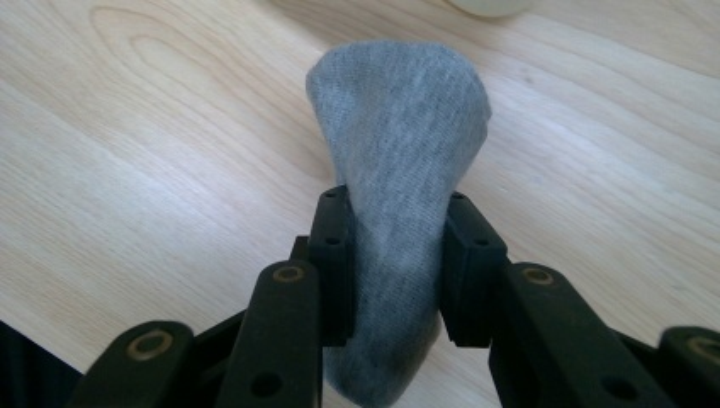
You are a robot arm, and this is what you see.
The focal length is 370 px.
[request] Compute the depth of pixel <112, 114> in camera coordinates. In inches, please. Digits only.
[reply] 6.3
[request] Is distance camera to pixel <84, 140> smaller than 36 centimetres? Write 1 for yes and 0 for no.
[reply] 1
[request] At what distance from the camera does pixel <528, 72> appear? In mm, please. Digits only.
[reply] 152
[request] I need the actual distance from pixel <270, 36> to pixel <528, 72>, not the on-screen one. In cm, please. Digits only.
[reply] 10.9
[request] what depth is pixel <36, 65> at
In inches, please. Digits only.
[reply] 6.3
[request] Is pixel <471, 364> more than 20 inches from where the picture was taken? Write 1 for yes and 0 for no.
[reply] 0
